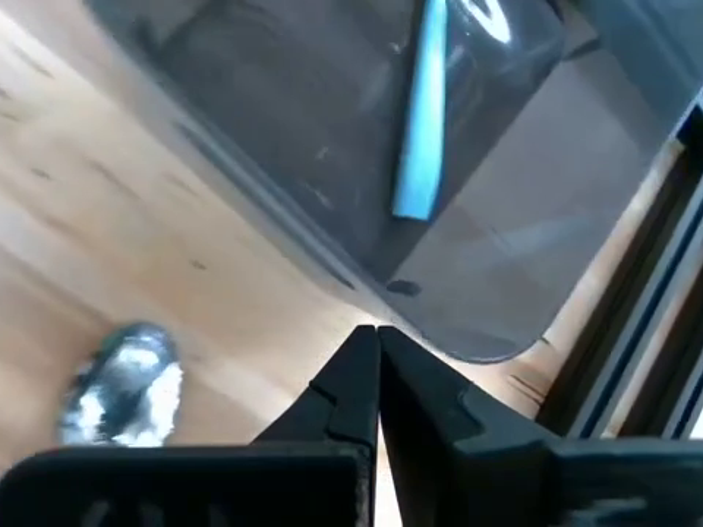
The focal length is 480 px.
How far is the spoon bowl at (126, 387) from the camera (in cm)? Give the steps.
True size ≈ 3.5 cm
Opposite edges: (72, 384), (180, 384)
Size in pixels = 180 − 72 = 108 px
Depth = focal length × true size / size in pixels = 480 × 3.5 / 108 = 15.6 cm
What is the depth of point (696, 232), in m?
0.248
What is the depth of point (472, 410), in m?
0.066
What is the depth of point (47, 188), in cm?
15.3
